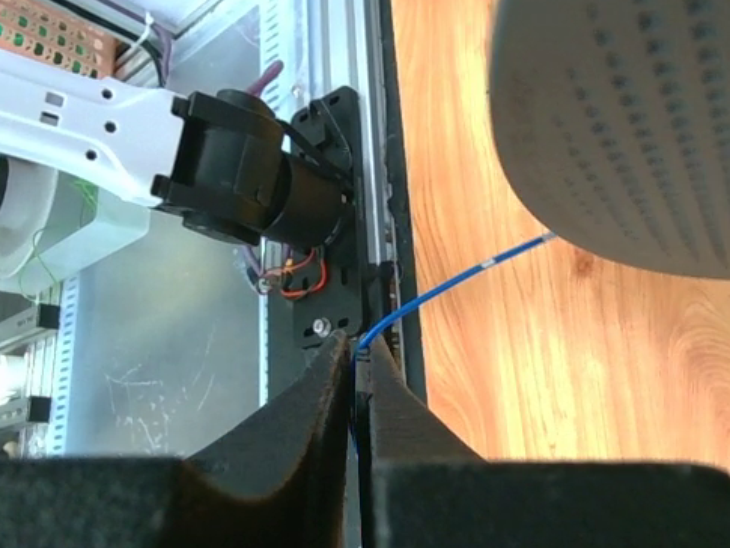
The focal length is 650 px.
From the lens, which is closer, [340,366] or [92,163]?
[340,366]

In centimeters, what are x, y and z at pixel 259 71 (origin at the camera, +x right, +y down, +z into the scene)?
(-9.9, -19.1, 61.1)

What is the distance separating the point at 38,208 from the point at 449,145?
1.743ft

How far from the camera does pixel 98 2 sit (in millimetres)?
697

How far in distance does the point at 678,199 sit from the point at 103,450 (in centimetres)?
66.9

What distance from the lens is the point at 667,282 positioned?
1.058 ft

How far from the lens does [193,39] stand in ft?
2.348

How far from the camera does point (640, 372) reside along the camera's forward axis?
324 mm

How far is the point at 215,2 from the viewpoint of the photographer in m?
0.694

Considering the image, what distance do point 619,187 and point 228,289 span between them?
0.501 m

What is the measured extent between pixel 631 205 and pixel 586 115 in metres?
0.031

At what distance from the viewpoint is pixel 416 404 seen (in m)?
0.101

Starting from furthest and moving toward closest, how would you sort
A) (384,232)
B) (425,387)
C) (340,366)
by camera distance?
(384,232)
(425,387)
(340,366)

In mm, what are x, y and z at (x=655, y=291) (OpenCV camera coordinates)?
(148, 9, 325)

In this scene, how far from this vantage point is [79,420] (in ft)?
2.336

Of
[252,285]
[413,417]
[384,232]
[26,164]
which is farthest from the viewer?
[26,164]

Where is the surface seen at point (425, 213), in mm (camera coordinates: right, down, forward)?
(41, -42, 441)

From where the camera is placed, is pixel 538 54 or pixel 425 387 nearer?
pixel 538 54

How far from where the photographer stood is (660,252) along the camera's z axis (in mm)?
126

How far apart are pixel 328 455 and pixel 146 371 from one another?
590 millimetres

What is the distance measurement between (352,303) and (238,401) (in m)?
0.145

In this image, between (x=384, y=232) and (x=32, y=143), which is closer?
(x=32, y=143)

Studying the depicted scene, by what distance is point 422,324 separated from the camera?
1.391 ft
